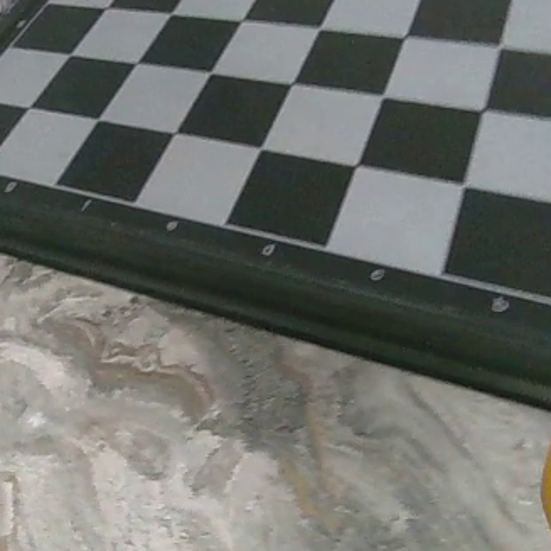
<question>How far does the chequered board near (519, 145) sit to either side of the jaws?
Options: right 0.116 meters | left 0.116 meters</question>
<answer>right 0.116 meters</answer>
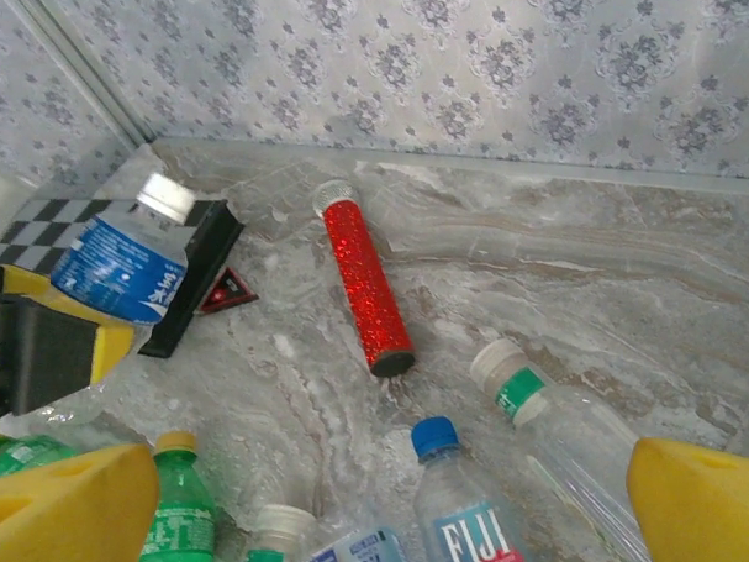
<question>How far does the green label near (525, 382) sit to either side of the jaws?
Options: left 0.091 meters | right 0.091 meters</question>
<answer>right 0.091 meters</answer>
